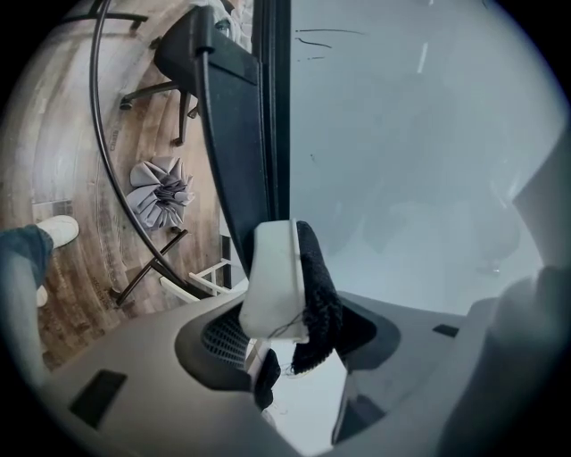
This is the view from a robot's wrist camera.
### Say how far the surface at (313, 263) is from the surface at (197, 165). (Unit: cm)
It comes to 112 cm.

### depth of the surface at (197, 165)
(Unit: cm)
It's 83 cm away.

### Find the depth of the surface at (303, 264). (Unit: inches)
It's roughly 3 in from the lens.

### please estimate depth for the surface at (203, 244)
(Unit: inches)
The surface at (203, 244) sits about 41 in away.

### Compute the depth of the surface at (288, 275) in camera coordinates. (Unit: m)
That's 0.08 m.

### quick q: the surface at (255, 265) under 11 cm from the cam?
yes

